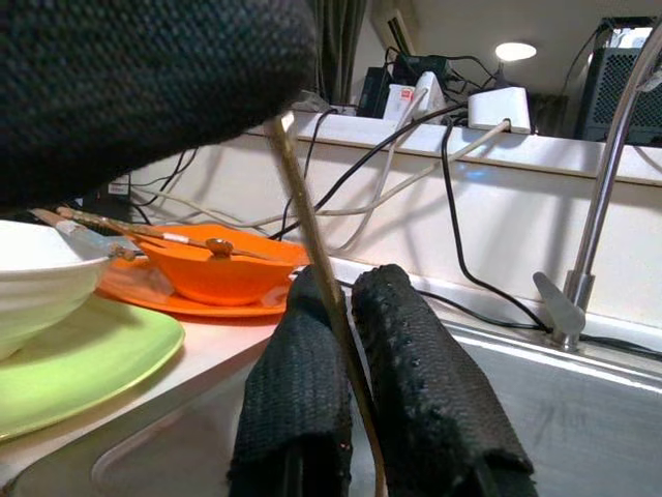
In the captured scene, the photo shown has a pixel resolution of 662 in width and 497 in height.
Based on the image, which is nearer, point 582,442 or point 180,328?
point 180,328

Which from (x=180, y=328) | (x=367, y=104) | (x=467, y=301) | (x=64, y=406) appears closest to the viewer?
(x=64, y=406)

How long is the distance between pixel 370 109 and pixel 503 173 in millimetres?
224

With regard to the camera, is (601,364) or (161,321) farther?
(601,364)

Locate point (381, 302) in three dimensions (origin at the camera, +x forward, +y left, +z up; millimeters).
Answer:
(78, -9, -11)

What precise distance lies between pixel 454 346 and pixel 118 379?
0.22 meters

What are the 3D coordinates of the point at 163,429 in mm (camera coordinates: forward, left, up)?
(212, 85, -93)

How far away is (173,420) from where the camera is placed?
22.1cm

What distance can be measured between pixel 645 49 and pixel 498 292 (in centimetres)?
28.3

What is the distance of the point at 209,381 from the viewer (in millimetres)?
270

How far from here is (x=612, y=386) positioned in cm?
43.3

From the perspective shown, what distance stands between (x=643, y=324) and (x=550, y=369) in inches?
6.07

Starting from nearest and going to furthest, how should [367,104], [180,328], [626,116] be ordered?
[180,328] < [626,116] < [367,104]

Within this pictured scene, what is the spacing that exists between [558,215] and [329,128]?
1.064 ft

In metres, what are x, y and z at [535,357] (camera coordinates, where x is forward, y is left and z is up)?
(0.459, -0.223, -0.123)

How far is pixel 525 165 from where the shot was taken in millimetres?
516

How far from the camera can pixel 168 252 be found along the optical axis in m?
0.38

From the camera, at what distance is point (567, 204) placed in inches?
20.55

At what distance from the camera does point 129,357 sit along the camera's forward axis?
0.26m

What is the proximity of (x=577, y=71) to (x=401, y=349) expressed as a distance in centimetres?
77.3

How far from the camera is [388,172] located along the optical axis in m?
0.55

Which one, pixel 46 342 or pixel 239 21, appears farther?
pixel 46 342

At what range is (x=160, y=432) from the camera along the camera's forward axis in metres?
0.21
